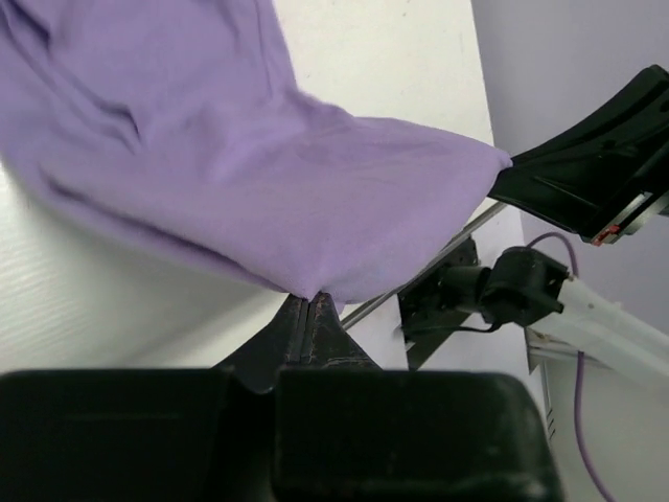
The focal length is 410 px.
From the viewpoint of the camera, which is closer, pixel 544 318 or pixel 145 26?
pixel 145 26

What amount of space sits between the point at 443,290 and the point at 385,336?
0.11m

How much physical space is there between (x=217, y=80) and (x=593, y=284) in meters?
0.72

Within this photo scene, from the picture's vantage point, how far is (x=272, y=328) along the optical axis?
0.344 feet

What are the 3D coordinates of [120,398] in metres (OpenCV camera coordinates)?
(-0.017, 0.012, 0.033)

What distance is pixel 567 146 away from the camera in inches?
10.53

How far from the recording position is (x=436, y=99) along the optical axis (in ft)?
1.84

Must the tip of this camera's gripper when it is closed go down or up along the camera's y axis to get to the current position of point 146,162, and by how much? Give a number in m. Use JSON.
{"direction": "up", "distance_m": 0.080}

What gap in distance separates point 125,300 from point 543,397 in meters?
0.89

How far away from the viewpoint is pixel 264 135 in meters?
0.34

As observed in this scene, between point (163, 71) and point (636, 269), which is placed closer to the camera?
point (163, 71)

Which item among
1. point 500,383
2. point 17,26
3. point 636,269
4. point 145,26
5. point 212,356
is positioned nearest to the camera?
point 500,383

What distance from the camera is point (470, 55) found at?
625 millimetres

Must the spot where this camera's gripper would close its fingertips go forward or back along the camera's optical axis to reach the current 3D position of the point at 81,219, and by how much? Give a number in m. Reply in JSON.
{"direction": "forward", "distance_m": 0.101}

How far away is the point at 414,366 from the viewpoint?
0.54 meters

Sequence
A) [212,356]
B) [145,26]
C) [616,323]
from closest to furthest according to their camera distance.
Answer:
[145,26]
[212,356]
[616,323]

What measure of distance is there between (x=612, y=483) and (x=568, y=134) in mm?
896

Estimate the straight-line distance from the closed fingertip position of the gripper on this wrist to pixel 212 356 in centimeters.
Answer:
21.6

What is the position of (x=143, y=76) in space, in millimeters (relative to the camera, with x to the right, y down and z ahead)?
(-128, -125, 285)

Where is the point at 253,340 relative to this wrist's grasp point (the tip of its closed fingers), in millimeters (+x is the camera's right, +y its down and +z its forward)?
(-12, 3, -53)

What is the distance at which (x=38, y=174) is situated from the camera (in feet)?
0.79

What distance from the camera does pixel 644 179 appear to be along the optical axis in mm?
253

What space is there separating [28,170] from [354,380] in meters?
0.28

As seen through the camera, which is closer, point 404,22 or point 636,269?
point 404,22

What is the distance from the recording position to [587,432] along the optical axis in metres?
0.83

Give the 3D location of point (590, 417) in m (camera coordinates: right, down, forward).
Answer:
(0.529, 0.327, 0.815)
